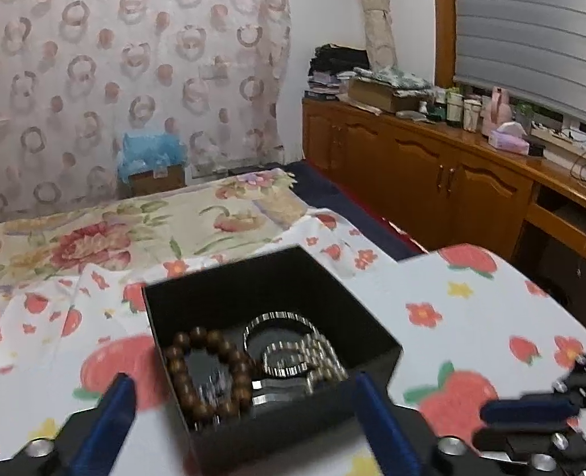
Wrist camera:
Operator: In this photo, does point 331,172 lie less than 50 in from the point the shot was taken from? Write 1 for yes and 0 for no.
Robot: 0
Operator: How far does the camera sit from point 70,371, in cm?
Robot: 21.9
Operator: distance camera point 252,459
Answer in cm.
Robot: 17.2
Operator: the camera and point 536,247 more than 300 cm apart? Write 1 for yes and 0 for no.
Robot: 0
